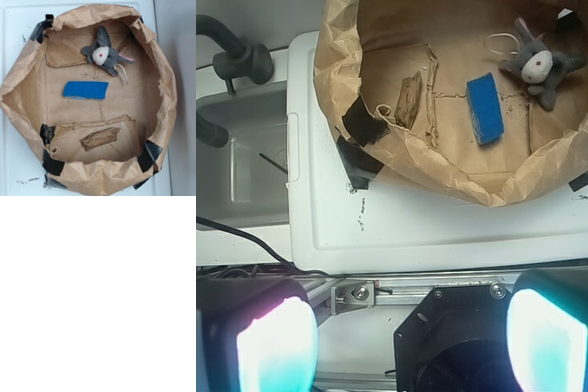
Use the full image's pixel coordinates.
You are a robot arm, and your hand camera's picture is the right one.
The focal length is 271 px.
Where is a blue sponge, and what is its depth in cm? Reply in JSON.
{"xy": [484, 107], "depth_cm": 27.1}
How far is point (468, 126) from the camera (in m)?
0.286
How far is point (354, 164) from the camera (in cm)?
23.7
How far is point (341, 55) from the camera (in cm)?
20.0
